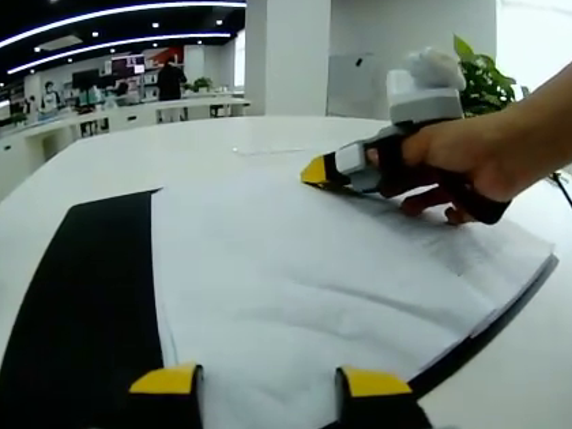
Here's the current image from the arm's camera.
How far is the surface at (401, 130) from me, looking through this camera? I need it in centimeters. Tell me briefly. Its depth is about 21.5 cm.
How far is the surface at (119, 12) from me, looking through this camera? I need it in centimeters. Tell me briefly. Its depth is about 355.7 cm.
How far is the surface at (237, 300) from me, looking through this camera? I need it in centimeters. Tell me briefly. Its depth is about 15.7 cm.
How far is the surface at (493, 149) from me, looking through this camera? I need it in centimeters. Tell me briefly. Its depth is about 15.4 cm.
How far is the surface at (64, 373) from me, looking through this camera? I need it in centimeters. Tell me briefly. Its depth is about 9.5 cm.
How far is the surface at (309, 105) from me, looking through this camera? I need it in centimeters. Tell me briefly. Its depth is about 290.0 cm.
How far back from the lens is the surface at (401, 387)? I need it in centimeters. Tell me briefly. Roughly 8.0 cm.
